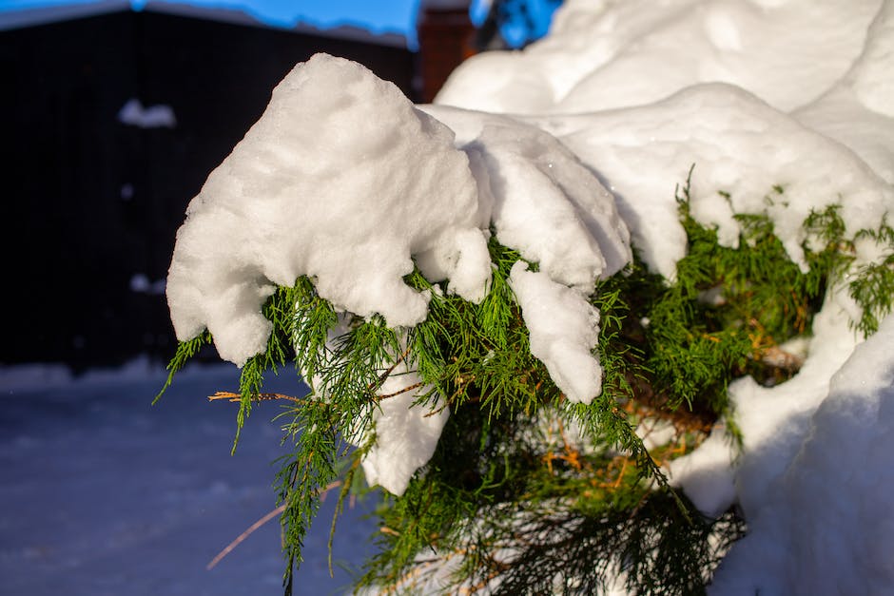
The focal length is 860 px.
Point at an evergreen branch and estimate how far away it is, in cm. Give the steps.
Pixel: (183, 358)
Opposite edges: (152, 404), (205, 330)
Apparent size = sqrt((205 - 152)^2 + (404 - 330)^2) = 91 px
Physical size ≈ 6.0 cm
Distance from the camera = focal length * physical size / apparent size = 860 * 6.0 / 91 = 56.7 cm
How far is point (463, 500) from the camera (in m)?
0.710
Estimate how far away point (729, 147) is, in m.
0.736
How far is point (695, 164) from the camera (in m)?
0.726
